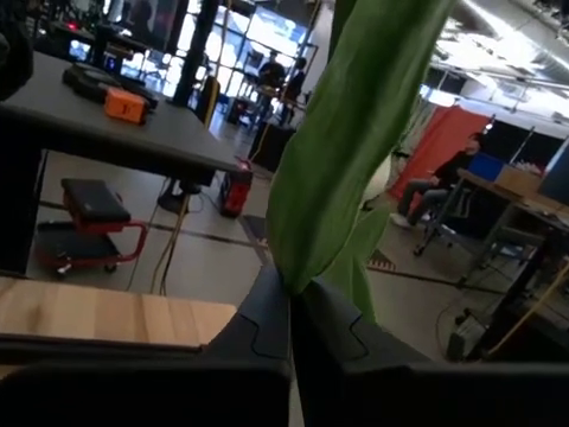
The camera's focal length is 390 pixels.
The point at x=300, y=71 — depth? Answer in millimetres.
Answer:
About 4944 millimetres.
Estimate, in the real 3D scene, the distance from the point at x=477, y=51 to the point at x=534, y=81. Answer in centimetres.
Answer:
Around 72.5 centimetres, point to point.
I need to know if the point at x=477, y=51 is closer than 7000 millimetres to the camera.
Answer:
yes
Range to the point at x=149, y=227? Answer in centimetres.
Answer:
Around 234.8 centimetres.
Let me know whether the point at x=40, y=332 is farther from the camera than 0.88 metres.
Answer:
no
